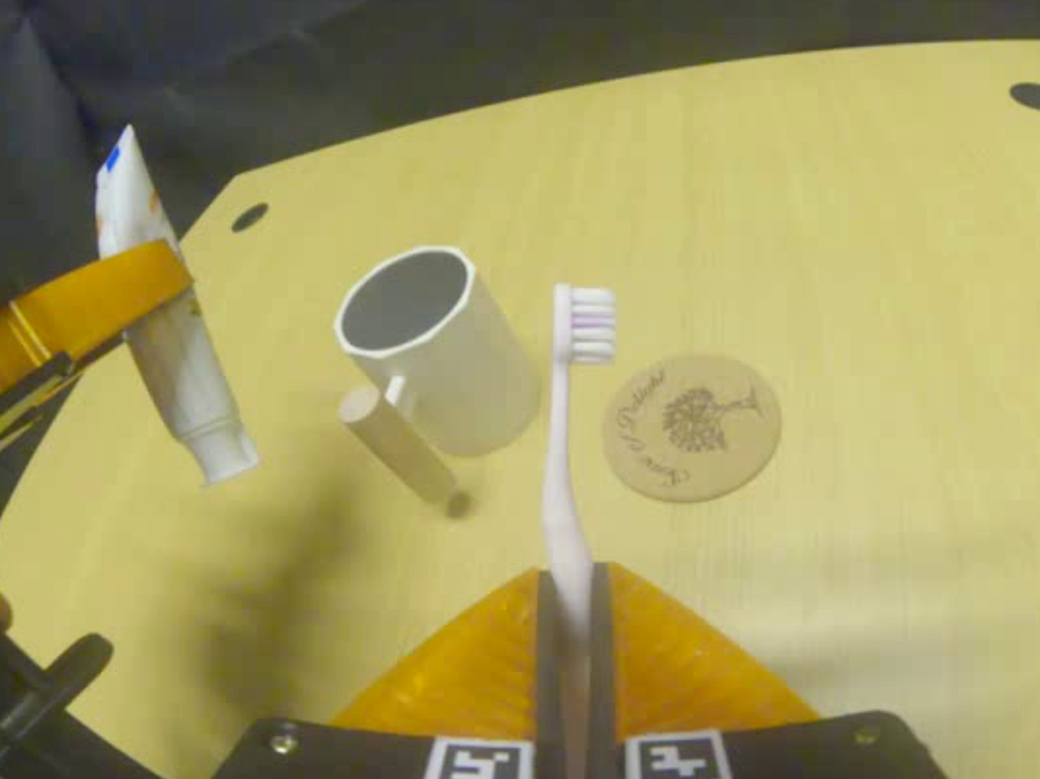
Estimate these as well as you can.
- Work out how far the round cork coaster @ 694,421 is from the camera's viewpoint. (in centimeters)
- about 27.2cm
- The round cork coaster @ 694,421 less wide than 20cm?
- yes
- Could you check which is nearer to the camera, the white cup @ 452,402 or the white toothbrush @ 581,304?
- the white toothbrush
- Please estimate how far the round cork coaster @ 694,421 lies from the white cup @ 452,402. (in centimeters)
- about 10.7cm
